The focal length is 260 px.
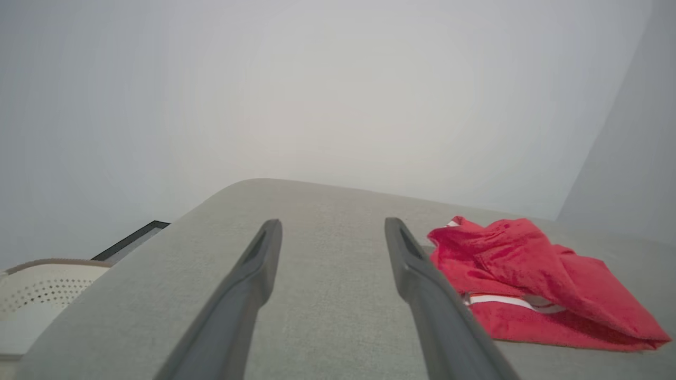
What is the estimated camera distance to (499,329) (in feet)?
0.809

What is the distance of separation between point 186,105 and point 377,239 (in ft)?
2.418

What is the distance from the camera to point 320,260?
0.332 metres

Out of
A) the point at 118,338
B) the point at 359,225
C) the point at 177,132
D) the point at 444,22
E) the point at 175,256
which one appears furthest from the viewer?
the point at 177,132

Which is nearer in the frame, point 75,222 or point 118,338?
point 118,338

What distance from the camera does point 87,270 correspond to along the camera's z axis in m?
0.640

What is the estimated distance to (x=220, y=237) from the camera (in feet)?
1.206

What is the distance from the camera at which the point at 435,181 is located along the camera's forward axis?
0.762 meters

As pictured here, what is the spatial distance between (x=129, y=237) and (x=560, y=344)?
1211 millimetres

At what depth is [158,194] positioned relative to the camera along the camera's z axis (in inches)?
36.52

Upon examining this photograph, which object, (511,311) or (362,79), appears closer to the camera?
(511,311)

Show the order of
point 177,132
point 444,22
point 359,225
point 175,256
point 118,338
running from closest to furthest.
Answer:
point 118,338, point 175,256, point 359,225, point 444,22, point 177,132

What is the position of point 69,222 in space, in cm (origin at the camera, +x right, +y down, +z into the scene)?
(-78.3, 11.6, 72.7)

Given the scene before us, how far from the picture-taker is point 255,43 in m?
0.691

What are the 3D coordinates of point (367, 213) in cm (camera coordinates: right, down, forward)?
(5.4, 5.4, 45.5)

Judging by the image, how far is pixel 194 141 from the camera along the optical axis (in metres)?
0.833

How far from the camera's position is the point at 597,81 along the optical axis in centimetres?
60.7

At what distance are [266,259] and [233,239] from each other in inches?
12.17

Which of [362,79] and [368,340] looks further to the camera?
[362,79]

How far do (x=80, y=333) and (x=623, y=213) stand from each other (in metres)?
1.186

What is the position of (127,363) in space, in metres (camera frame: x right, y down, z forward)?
(-0.173, 0.150, 0.204)

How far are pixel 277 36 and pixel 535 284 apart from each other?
740 mm

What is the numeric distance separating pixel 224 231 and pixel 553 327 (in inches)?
16.27
